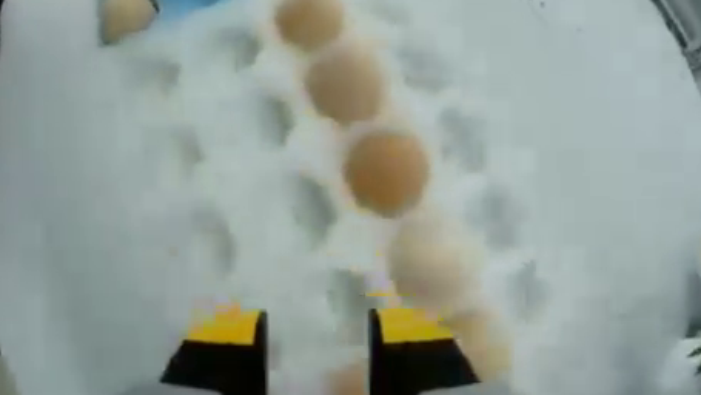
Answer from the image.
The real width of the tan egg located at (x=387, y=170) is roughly 1.5 in.
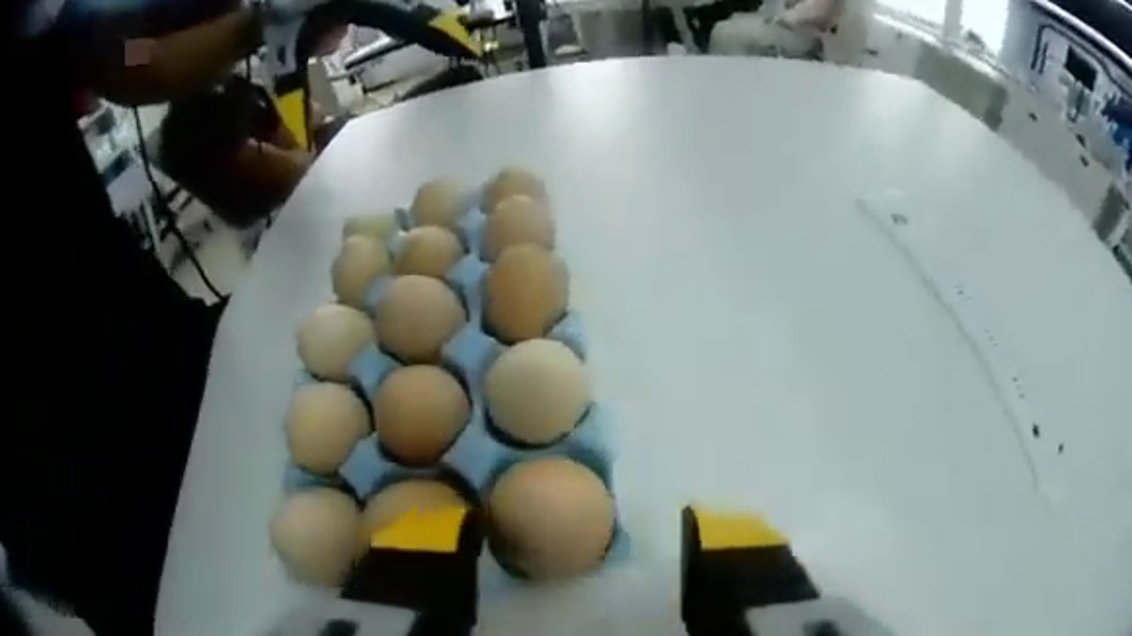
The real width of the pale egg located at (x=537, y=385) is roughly 1.5 in.
